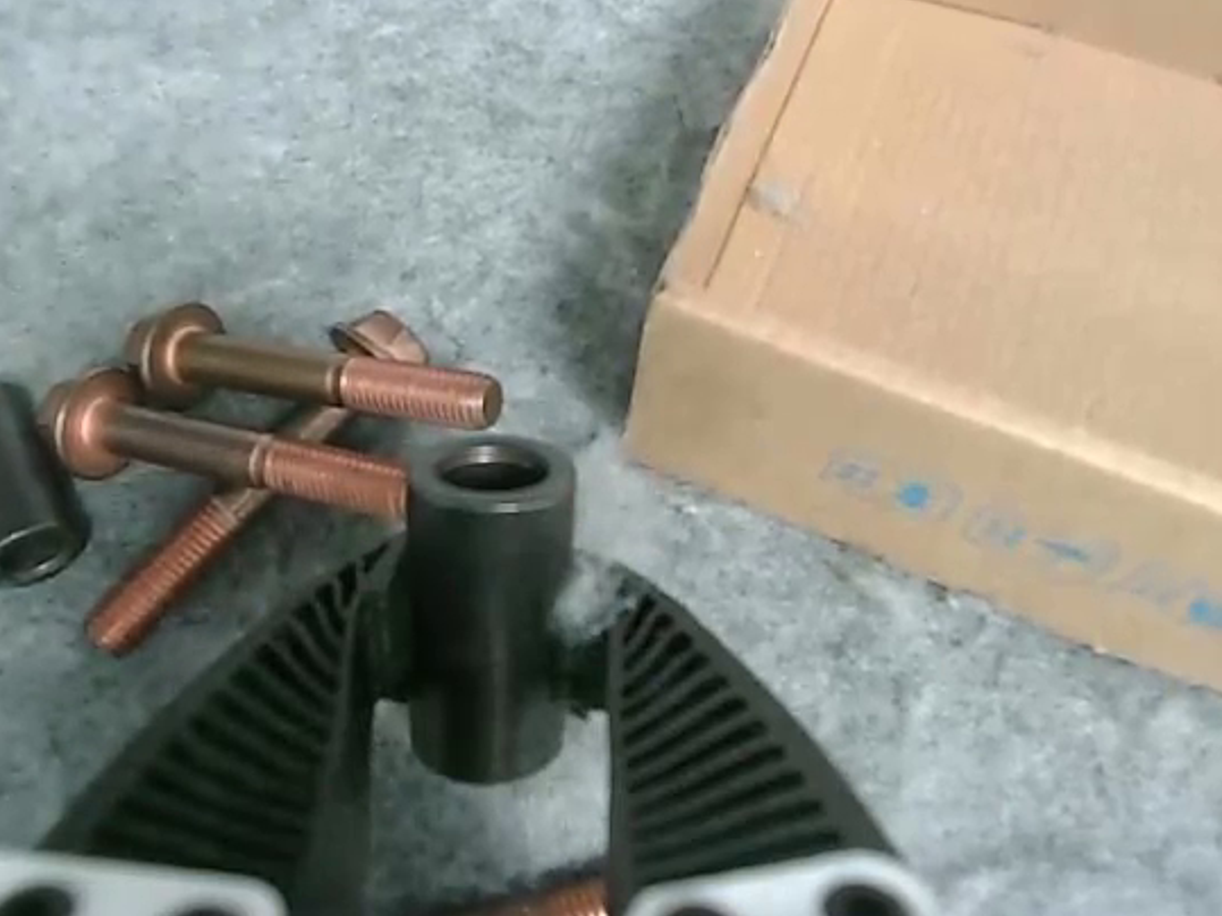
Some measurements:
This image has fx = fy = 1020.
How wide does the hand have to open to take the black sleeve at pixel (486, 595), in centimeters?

1.8 centimeters, roughly.

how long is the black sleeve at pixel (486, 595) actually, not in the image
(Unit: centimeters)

It's 4.1 centimeters long.

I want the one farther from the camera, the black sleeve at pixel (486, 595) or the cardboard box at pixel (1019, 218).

The cardboard box, by depth.

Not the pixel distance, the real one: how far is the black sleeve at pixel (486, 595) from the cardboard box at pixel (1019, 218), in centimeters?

They're about 16.0 centimeters apart.

